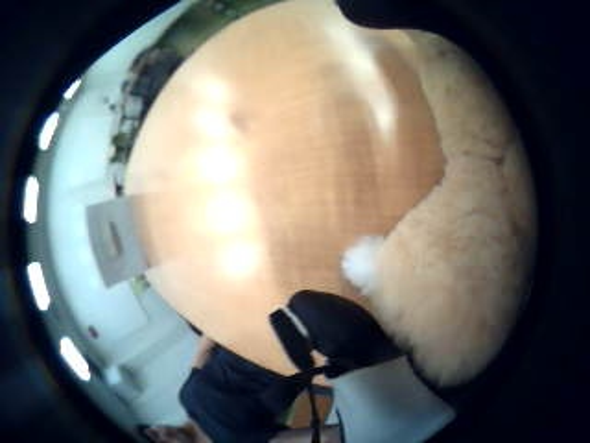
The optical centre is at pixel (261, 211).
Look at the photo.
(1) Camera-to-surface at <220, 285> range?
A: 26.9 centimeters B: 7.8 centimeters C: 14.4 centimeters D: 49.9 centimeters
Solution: C
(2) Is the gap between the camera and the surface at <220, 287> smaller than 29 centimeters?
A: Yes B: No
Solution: A
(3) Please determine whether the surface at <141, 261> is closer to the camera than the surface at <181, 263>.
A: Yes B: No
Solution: B
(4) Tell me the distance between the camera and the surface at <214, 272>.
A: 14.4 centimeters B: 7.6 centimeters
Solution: A
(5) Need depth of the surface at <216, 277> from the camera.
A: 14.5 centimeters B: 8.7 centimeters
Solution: A
